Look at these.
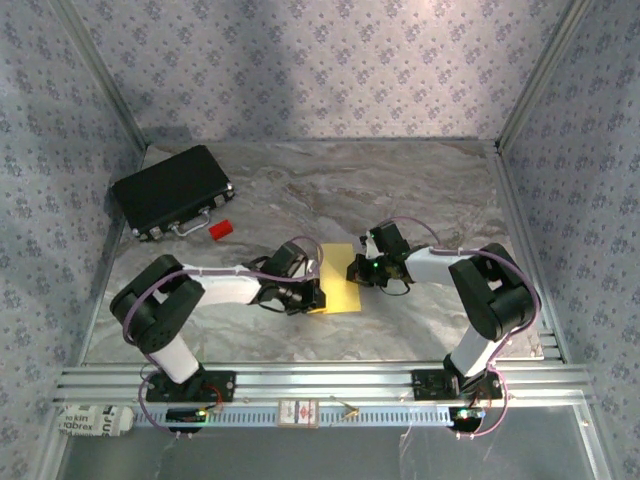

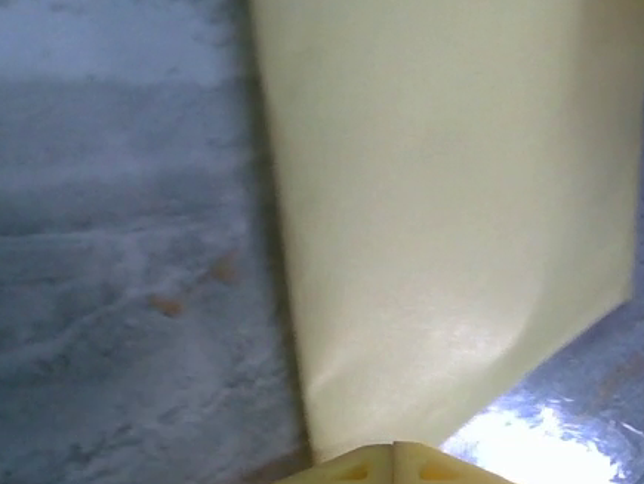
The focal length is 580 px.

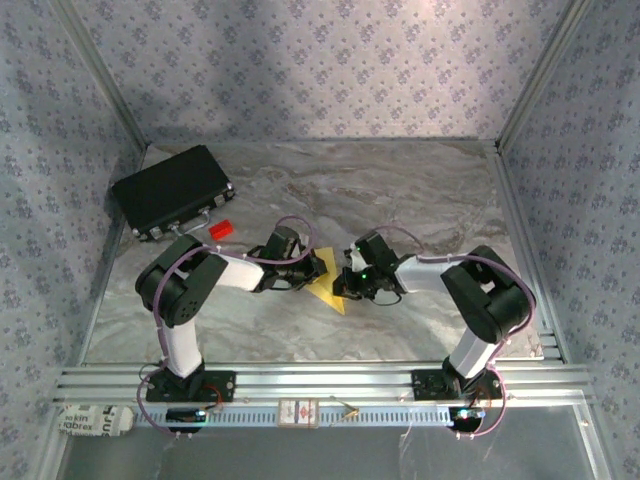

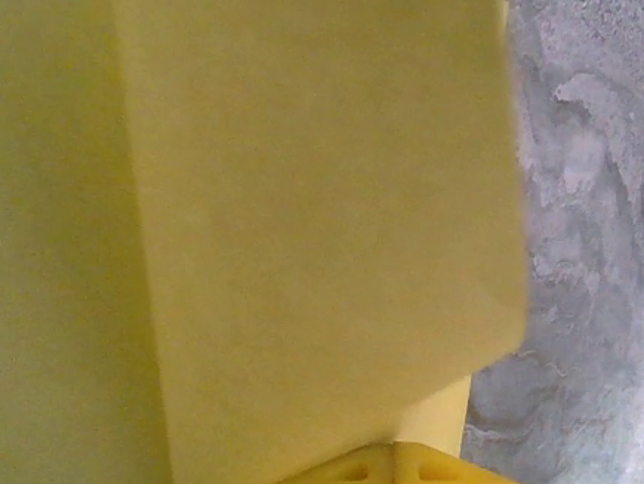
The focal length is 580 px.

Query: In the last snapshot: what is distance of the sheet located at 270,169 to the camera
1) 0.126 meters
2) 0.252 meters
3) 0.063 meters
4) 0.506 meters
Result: 3
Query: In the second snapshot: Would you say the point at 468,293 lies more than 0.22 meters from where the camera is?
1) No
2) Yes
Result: 1
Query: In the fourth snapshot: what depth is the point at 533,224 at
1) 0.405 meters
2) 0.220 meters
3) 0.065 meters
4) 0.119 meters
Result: 4
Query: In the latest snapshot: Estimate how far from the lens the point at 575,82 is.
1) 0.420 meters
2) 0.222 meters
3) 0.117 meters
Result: 3
